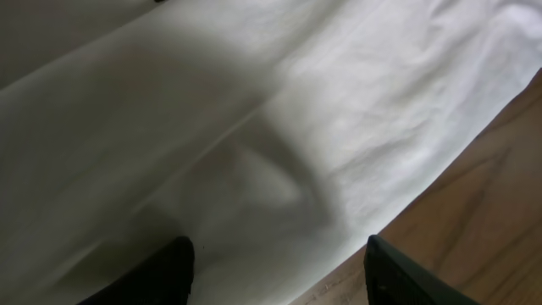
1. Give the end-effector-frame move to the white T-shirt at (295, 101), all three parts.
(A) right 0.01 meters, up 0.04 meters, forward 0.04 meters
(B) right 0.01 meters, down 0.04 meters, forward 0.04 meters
(A)
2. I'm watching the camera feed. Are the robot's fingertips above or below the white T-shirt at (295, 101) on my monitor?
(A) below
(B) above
(A)
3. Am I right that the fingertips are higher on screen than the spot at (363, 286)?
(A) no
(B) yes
(B)
